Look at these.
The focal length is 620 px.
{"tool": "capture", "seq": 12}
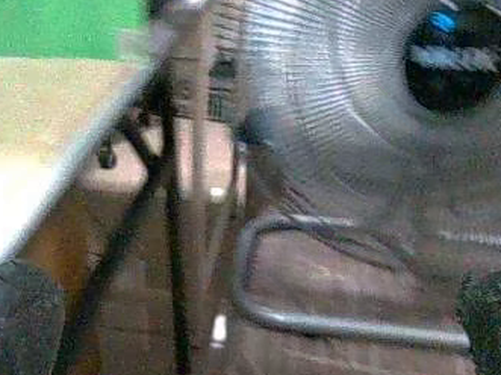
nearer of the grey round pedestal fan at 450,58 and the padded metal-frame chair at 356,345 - the grey round pedestal fan
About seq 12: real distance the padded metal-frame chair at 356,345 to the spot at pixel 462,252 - 6.4 inches
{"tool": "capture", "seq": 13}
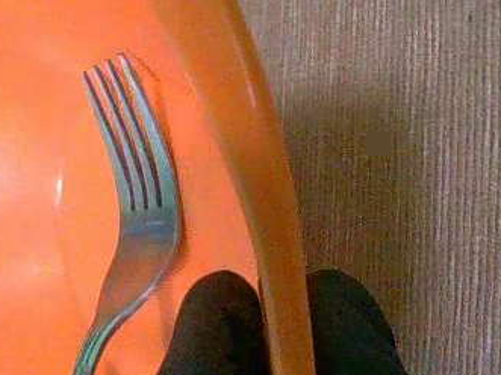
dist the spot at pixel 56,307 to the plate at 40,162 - 1.8 inches
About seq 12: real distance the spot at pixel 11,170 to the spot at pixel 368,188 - 15.3 inches
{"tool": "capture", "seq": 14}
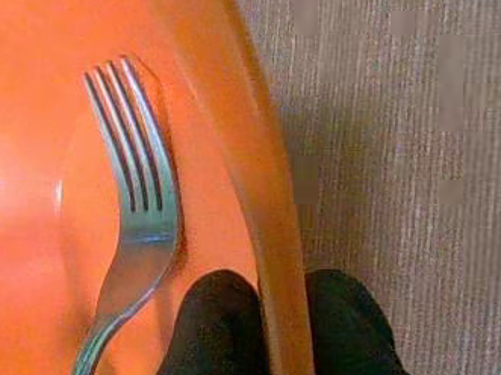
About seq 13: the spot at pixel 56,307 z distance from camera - 7.4 inches
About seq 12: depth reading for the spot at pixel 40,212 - 14.2 inches
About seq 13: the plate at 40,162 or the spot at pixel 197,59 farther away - the plate at 40,162
